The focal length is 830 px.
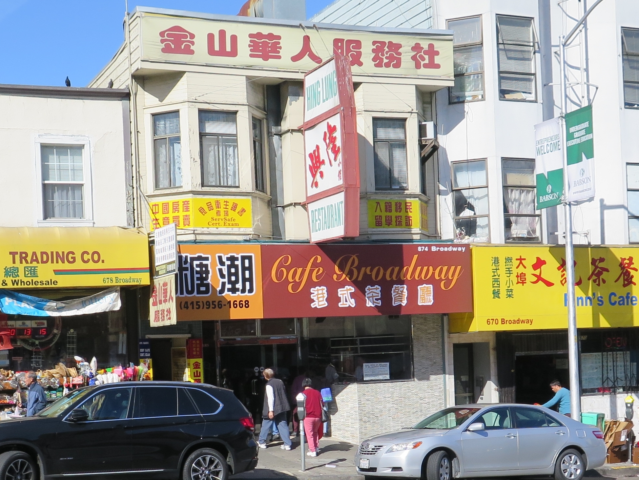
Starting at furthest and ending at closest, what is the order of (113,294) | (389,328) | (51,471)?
(389,328) > (113,294) > (51,471)

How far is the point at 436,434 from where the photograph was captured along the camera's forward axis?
539 inches

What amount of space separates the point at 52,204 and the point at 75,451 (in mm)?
7048

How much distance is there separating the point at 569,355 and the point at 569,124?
4916mm

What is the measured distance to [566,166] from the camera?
1775 cm

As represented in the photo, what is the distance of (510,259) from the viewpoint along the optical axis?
1889 centimetres

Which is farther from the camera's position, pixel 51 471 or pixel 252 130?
pixel 252 130

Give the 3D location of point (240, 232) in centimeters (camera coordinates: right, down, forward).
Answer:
(-167, -17, 1758)

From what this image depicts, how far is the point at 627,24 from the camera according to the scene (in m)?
20.9

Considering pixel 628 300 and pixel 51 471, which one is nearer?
pixel 51 471

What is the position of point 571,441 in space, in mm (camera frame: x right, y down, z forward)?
(4402, 3518, 14508)

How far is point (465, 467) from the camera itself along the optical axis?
1362 centimetres

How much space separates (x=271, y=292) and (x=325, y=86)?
170 inches

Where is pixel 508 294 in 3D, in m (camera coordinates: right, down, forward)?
(4.28, 1.22, 18.80)

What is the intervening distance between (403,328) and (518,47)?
7.37 metres

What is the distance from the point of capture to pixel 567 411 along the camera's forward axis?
58.4 ft

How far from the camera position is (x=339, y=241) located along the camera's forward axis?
1786 cm

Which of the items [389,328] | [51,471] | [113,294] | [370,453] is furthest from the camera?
[389,328]

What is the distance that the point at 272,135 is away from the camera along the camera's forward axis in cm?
1877

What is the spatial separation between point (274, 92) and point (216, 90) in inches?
69.0

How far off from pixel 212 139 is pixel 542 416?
8635 mm

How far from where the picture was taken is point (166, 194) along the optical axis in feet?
57.0

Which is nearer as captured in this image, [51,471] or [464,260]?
[51,471]
